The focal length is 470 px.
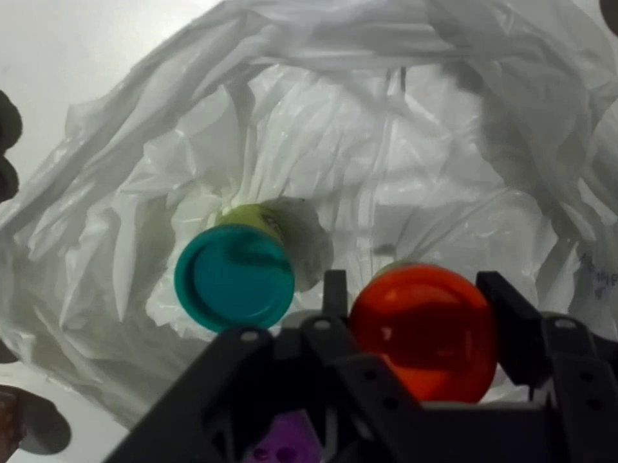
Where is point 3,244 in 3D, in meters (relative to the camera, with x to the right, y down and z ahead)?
(-0.131, 0.005, 0.209)

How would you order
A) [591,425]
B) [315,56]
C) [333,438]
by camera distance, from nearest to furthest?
1. [591,425]
2. [333,438]
3. [315,56]

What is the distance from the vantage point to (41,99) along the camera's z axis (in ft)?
0.79

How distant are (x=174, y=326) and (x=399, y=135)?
0.16m

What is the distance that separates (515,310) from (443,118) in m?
0.12

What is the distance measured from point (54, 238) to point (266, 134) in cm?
10.8

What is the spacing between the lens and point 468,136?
0.23m

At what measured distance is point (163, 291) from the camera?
262mm

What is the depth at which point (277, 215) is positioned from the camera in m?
0.24

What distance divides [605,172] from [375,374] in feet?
0.51

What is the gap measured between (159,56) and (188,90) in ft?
0.06

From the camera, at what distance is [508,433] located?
0.09m

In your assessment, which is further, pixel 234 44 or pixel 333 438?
pixel 234 44

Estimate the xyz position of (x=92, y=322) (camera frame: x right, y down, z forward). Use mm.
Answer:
(-104, 44, 232)

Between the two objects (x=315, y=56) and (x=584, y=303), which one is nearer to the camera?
(x=315, y=56)

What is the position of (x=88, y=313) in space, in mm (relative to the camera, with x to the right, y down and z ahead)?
(-105, 39, 230)

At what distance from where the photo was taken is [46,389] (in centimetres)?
30.8

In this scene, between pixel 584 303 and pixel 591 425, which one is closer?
pixel 591 425

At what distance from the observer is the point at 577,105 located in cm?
16.1

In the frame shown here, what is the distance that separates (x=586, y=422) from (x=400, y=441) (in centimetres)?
3.4

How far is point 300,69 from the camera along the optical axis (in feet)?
0.70

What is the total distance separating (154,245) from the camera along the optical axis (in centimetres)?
24.3

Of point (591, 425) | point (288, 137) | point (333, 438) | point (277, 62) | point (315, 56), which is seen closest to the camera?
point (591, 425)
